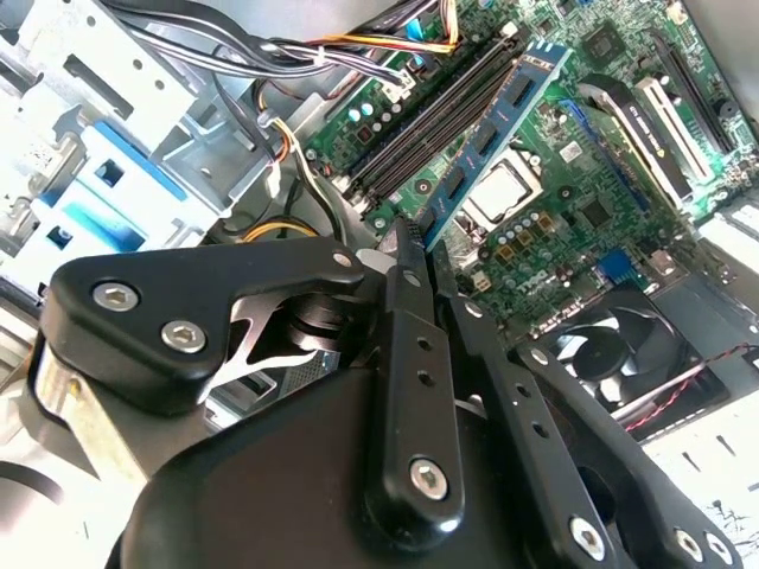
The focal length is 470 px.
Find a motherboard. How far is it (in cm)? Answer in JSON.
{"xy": [565, 148], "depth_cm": 33.1}
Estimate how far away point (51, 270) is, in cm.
21.2
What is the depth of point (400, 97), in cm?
30.0
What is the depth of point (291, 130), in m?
0.333
